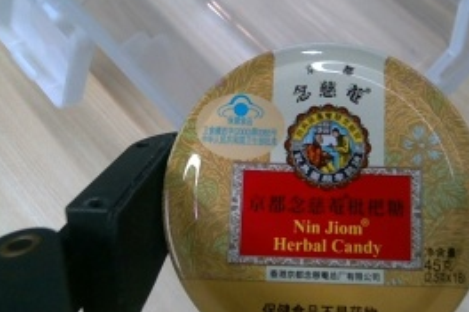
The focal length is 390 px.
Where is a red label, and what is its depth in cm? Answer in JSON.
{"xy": [302, 220], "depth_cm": 7.1}
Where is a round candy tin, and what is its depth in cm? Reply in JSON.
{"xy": [327, 204], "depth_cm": 7.1}
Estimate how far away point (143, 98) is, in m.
0.25
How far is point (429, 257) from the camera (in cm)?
7.0
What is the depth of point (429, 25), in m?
0.27
